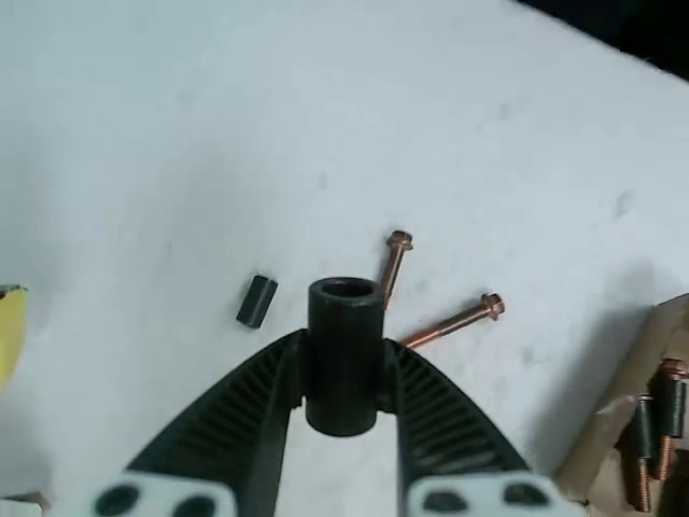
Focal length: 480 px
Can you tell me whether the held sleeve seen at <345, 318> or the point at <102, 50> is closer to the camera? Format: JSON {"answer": "held sleeve seen at <345, 318>"}
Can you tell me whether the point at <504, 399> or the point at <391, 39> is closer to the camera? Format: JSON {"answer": "point at <504, 399>"}
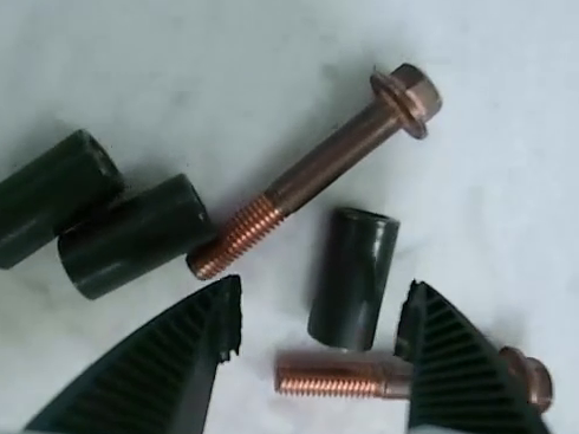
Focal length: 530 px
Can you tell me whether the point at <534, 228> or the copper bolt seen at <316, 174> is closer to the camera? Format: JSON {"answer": "copper bolt seen at <316, 174>"}
